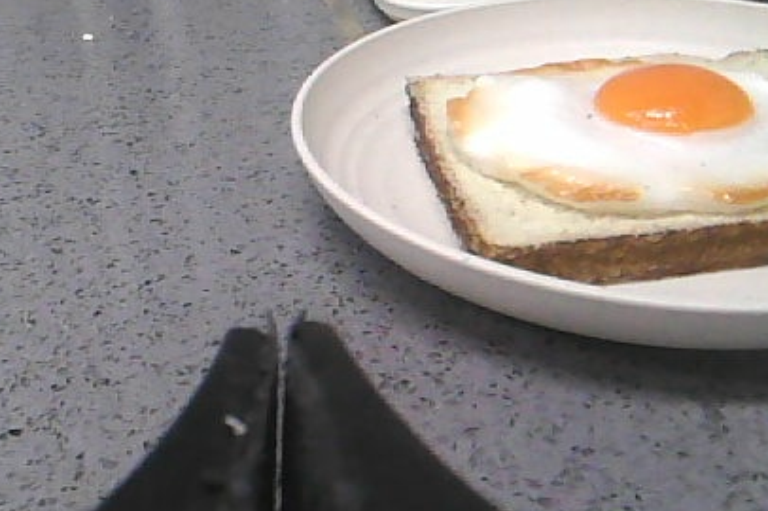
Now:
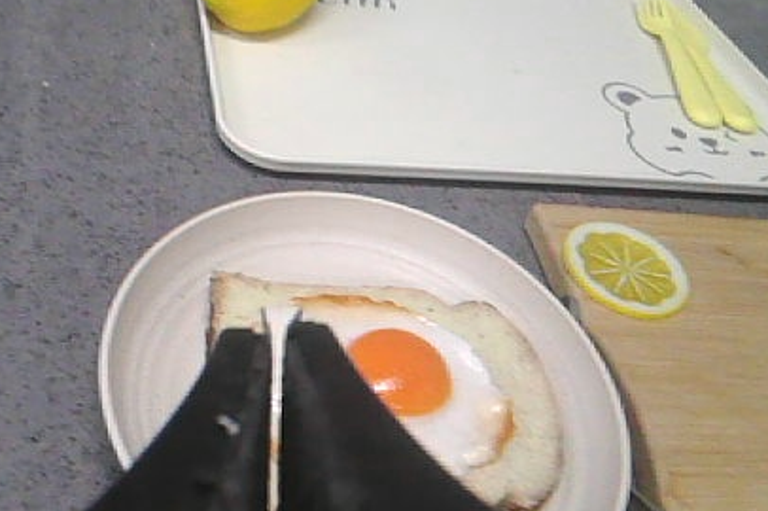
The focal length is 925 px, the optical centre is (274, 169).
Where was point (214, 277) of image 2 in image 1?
[410, 83]
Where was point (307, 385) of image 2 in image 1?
on the gripper
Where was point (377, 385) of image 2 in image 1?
[649, 113]
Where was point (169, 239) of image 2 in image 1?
[347, 48]
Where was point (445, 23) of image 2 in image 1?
out of view
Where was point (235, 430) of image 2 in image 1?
on the gripper
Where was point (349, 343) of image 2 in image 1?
[597, 91]
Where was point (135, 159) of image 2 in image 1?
[294, 45]
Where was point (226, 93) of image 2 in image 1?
out of view
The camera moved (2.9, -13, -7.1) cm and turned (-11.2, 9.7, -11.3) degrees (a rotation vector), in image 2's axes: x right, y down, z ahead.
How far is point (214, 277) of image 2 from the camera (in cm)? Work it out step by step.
Match in image 1: (410, 83)
Lens distortion: small
With the camera's turn undone = (410, 83) rotated by (11.2, -9.7, 11.3) degrees = (288, -88)
Parallax in y = -88 - 277 = -365 px
Pixels from centre = -88 - 169 = -257 px
Depth = (focal length × move down - pixels from centre × move ahead) / parallax = (925 × (-13) - (-257) × (-7.1)) / (-365) = (-12025 - 1824.7) / (-365) = -13849.7 / (-365) = 37.9 cm
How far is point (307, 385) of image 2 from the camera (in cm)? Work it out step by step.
Match in image 1: it moves with the camera, so can't triangulate
Depth ≈ 10.1 cm
